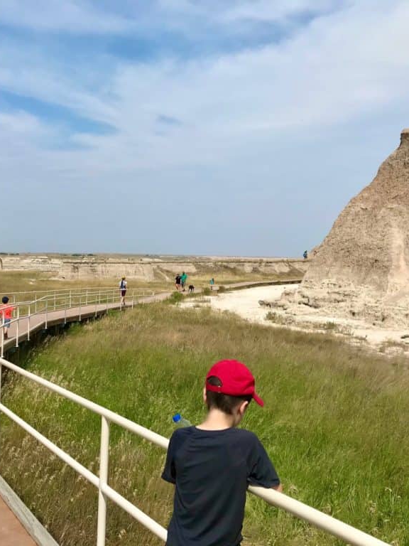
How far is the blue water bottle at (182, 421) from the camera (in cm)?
259.0
